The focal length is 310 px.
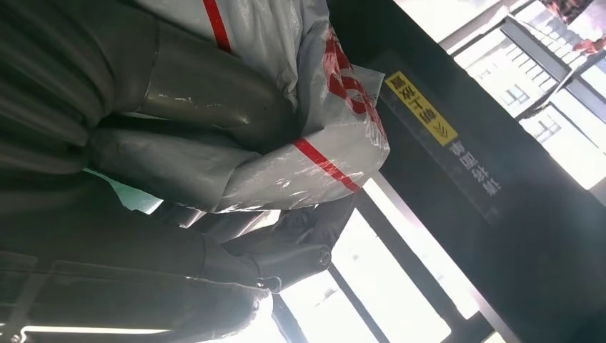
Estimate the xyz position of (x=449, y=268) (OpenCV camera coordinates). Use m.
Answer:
(0.147, 0.092, 0.304)

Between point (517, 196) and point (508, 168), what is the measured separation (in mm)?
29

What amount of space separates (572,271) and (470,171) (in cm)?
12.6

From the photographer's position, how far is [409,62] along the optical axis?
1.152 feet

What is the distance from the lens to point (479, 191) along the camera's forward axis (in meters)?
0.309

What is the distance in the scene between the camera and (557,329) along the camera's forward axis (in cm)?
27.2

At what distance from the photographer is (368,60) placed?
1.169ft

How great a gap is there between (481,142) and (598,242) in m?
0.137

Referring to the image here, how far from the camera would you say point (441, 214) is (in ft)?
1.004

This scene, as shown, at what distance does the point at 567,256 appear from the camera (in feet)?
0.939

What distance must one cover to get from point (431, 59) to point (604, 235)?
0.241 metres

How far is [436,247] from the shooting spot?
1.001 ft

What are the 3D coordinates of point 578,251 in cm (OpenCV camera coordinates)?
(26.0, 7.2, 28.6)

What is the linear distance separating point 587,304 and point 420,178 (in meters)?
0.180

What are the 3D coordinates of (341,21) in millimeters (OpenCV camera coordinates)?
(48, -188, 373)

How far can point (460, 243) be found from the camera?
0.976 ft

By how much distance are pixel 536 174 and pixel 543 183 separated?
1.1 cm

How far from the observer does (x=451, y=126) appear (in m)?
0.328
